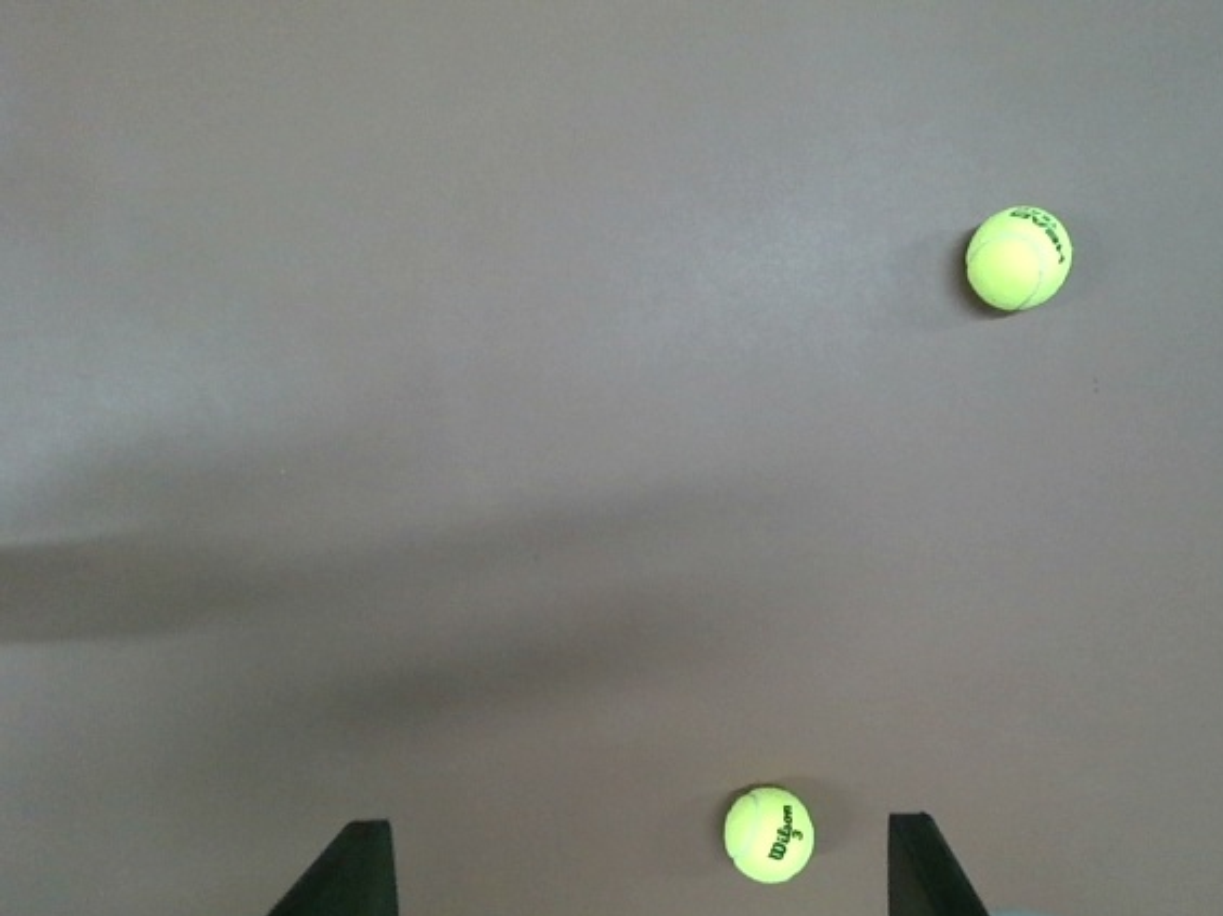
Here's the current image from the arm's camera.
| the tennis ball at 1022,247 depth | 53.8 cm |
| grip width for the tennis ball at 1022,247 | 6.5 cm |
